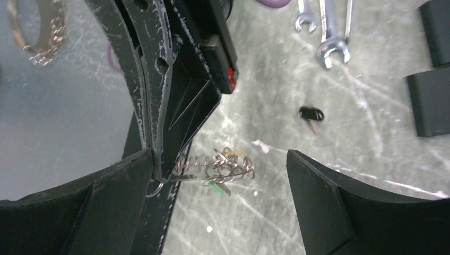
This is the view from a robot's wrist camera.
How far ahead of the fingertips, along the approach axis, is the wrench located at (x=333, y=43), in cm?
Roughly 26.6 cm
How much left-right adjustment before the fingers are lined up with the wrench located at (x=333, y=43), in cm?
17.7 cm to the right
